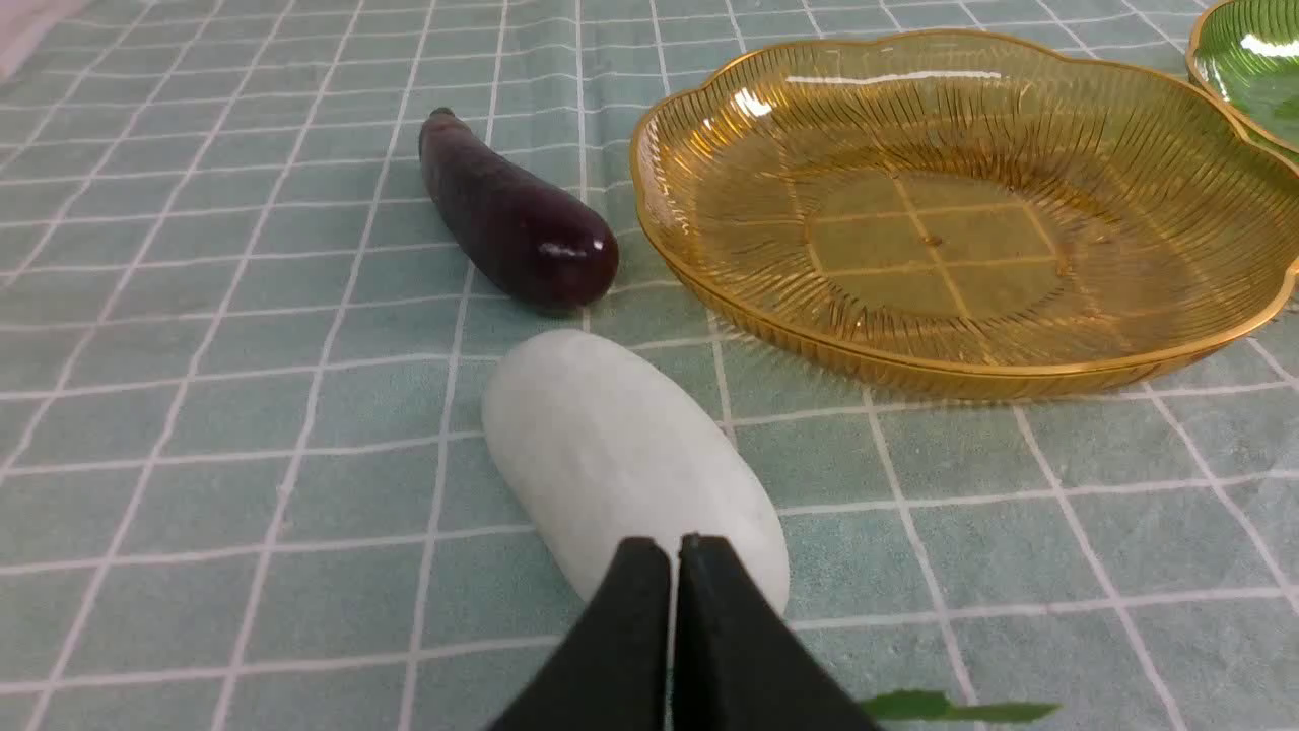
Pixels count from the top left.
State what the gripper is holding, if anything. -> Nothing is held
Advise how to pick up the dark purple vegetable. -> Grip it gently around the middle, since its glossy skin could slip.
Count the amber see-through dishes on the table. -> There is one amber see-through dish.
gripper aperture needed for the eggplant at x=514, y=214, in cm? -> 4 cm
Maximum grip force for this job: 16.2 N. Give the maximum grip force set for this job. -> The maximum grip force is 16.2 N.
